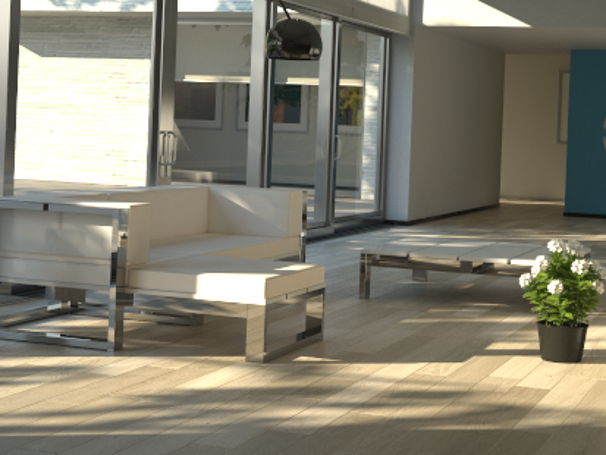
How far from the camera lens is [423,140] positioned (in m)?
14.7

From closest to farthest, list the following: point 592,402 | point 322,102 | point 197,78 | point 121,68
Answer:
point 592,402
point 121,68
point 197,78
point 322,102

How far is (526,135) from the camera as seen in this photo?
21.0 metres

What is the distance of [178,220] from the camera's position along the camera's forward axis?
7610mm

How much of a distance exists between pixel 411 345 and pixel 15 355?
1.89 metres

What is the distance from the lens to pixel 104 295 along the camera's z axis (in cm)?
600

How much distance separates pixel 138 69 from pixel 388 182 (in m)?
6.16

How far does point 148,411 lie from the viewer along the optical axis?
15.5 ft

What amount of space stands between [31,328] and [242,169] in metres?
4.00

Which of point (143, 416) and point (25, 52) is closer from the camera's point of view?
point (143, 416)

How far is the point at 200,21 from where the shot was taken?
936 centimetres

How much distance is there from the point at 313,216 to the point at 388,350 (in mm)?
5934

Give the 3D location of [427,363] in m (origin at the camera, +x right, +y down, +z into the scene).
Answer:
(0.56, 0.61, 5.90)

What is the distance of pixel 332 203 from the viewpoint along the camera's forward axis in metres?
12.4

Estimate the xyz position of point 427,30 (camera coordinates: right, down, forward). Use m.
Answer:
(1.41, -2.24, 14.61)

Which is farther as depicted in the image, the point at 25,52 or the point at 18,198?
the point at 25,52

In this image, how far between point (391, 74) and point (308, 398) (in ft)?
31.3

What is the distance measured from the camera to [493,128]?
59.3ft

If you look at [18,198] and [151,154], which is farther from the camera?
[151,154]

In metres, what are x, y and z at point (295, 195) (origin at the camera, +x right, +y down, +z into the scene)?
(-0.04, -0.19, 7.88)

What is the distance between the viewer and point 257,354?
5.74 metres

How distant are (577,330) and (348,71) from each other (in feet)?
24.2

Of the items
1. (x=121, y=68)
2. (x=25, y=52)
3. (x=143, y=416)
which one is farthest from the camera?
(x=121, y=68)
